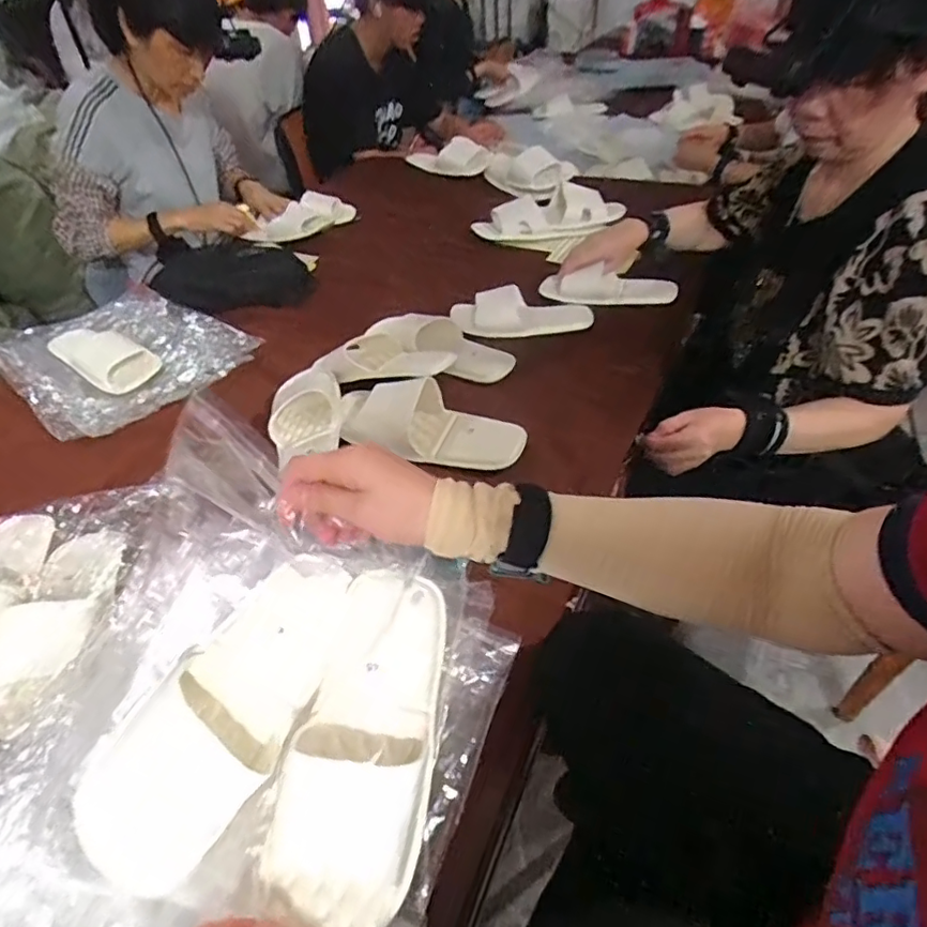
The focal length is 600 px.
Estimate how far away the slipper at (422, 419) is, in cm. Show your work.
Opposite edges: (355, 403), (522, 453)
Actual size across the view ≈ 22.8 cm
Apparent size = √((522 - 355)² + (453 - 403)²) = 174 px
Depth = focal length × actual size / apparent size = 600 × 22.8 / 174 = 78.6 cm
